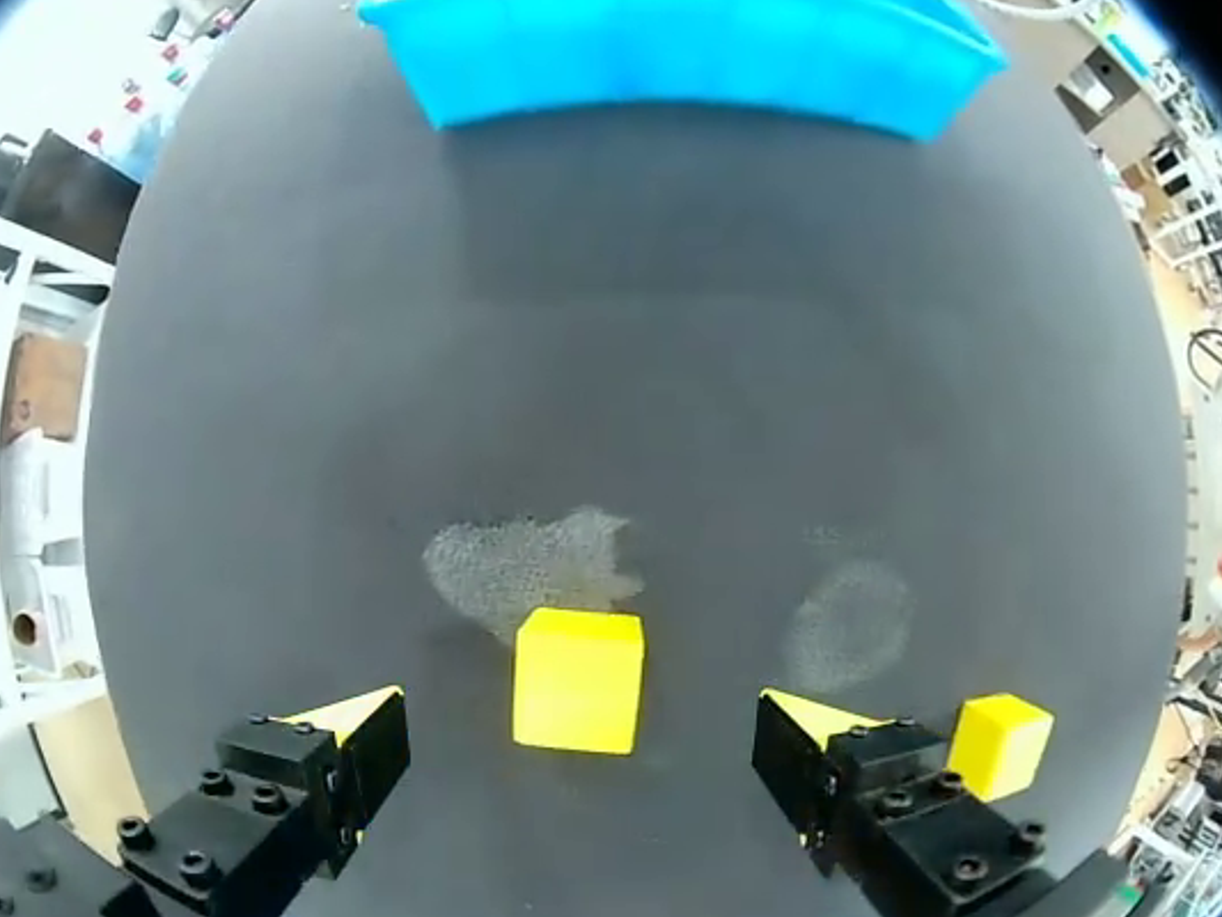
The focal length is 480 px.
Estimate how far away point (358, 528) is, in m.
0.14
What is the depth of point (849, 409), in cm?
13.4
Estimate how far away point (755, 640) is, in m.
0.14
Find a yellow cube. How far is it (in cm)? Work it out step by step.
Location: (581, 659)
Endpoints: (513, 675), (639, 686)
Size in the image = sqrt((639 - 513)^2 + (686 - 675)^2) = 126 px
True size: about 3.0 cm
Depth = focal length * true size / size in the image = 480 * 3.0 / 126 = 11.4 cm
